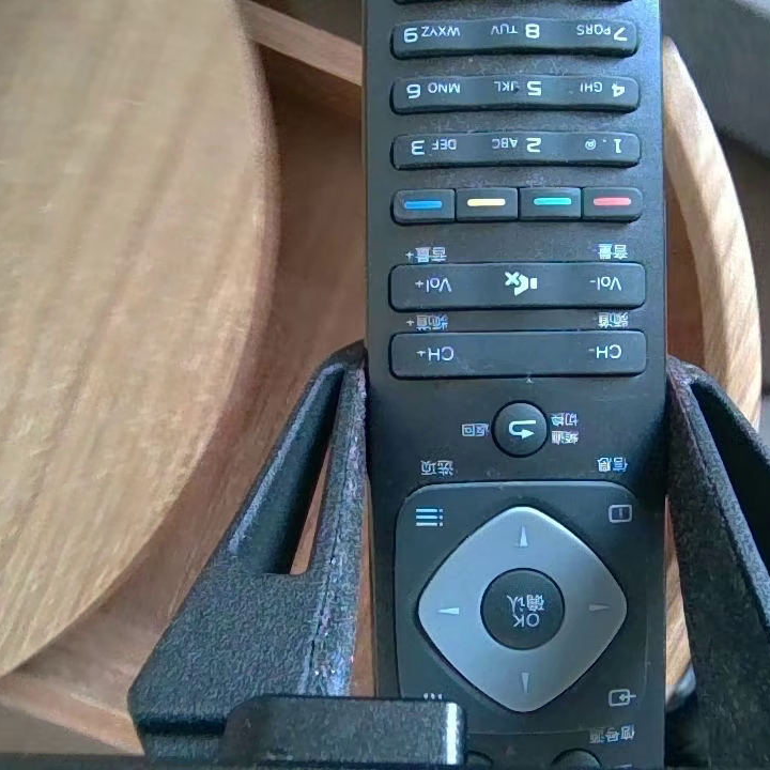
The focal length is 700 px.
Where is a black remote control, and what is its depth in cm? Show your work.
Position in the image: (517, 239)
Edge pixels: (369, 384), (666, 382)
Span in pixels = √((666 - 369)² + (384 - 382)²) = 297 px
True span ≈ 4.7 cm
Depth = focal length · true span / span in pixels = 700 · 4.7 / 297 = 11.1 cm
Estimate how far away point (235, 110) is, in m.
0.25
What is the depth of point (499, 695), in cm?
10.5
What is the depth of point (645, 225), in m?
0.11
